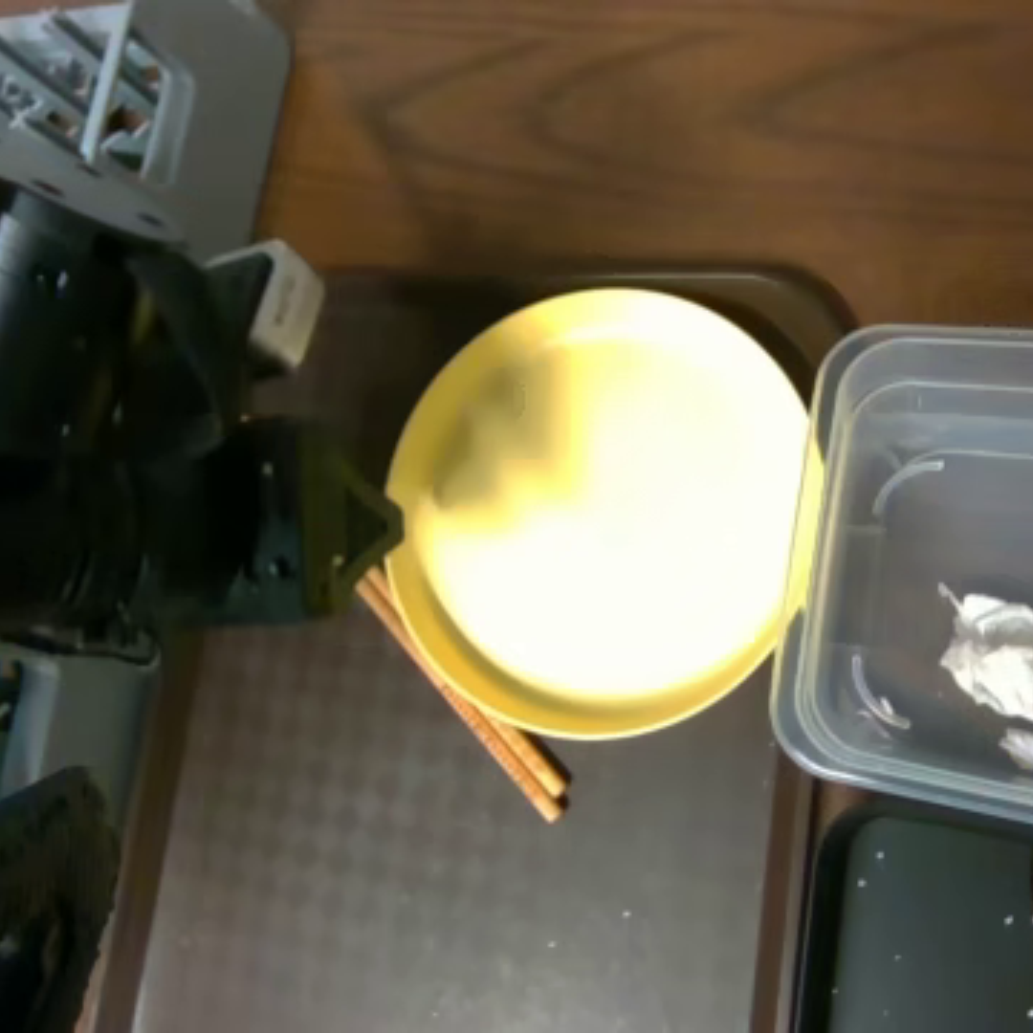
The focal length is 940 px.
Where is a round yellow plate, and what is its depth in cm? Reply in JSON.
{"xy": [592, 486], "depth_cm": 40.0}
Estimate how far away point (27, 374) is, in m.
0.206
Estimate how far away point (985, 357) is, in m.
0.273
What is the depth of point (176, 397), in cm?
24.5
